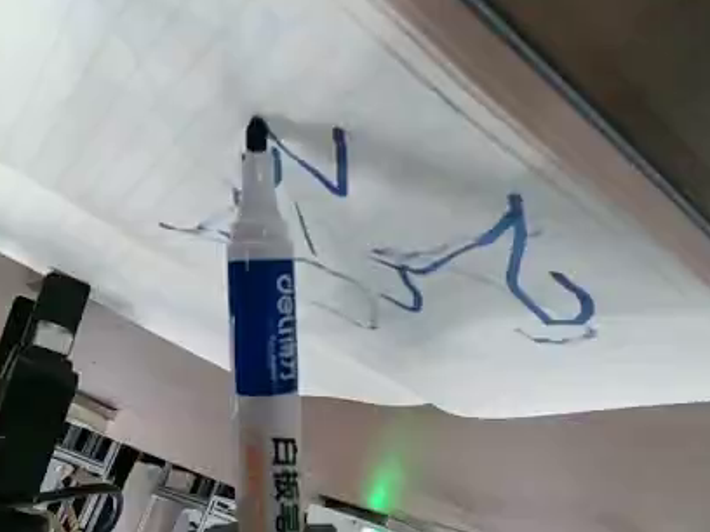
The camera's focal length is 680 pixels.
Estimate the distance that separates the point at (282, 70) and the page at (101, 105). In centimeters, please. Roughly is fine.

5 centimeters

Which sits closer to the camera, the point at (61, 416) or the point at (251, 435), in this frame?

The point at (251, 435)

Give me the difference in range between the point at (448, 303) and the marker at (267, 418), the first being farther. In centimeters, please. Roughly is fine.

5 centimeters

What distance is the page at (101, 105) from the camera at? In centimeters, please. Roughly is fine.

15 centimeters

